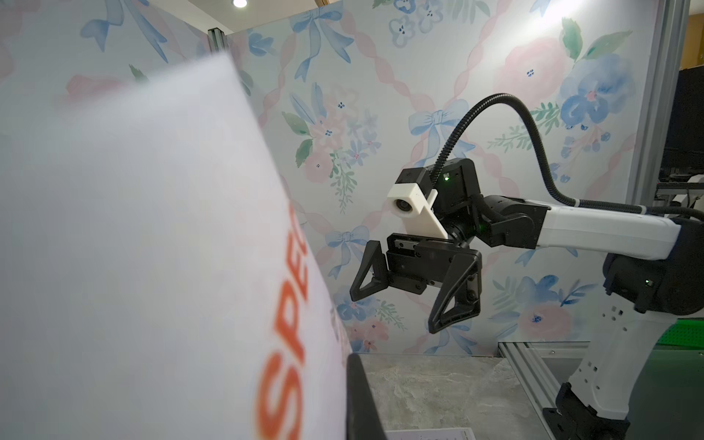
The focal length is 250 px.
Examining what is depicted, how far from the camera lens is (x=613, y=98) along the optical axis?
550 mm

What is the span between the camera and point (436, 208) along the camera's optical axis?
33.0 centimetres

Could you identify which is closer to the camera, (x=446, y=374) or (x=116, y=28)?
(x=116, y=28)

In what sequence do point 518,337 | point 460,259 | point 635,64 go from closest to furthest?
point 460,259
point 635,64
point 518,337

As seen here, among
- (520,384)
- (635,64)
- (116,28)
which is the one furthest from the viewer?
(520,384)

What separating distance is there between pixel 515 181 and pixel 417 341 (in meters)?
0.559

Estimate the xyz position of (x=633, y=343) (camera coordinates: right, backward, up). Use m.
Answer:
(0.449, -0.384, -0.175)

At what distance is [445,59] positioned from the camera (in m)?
0.586

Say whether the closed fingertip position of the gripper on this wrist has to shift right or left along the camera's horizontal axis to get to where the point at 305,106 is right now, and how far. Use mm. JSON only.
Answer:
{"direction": "left", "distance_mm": 114}

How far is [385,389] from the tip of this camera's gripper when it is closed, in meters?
0.710

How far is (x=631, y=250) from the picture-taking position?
13.29 inches

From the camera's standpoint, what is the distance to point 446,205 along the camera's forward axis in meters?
0.331

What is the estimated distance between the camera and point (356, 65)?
62.7cm

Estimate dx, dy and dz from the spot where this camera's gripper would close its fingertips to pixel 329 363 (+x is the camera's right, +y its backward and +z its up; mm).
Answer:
(-5, 22, 12)

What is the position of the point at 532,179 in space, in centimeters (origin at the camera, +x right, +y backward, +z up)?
(48.1, -63.4, 10.9)

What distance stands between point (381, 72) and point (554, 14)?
1.232 ft

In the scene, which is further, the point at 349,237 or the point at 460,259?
the point at 349,237

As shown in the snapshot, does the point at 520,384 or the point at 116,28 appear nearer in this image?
the point at 116,28

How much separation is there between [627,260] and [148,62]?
2.951 ft

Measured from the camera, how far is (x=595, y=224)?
335 mm

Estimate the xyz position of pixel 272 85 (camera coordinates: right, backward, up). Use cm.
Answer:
(-20.6, -67.8, 35.9)

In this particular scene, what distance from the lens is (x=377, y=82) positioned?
2.068 feet

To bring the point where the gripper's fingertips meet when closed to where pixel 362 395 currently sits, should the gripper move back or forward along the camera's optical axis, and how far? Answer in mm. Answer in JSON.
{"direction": "back", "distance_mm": 24}

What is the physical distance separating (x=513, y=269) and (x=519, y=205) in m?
0.476

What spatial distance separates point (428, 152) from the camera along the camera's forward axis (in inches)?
25.91

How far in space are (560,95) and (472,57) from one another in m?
0.218

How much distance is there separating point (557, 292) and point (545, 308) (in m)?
0.055
